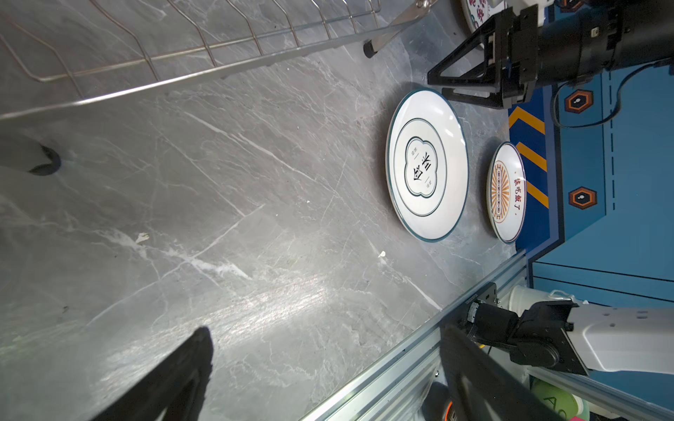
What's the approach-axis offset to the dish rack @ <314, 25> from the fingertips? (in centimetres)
23.4 cm.
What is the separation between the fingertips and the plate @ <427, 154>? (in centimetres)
33.5 cm.
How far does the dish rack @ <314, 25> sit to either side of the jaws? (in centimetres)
1.0 cm left.
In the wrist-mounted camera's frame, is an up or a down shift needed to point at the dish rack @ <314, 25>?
Up.
